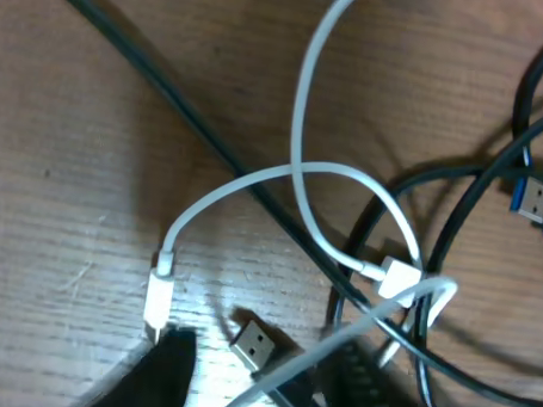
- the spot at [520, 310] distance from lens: 15 cm
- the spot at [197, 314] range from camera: 13 cm
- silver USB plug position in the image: [255, 344]
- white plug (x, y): [158, 296]
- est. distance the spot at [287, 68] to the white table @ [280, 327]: white table not found
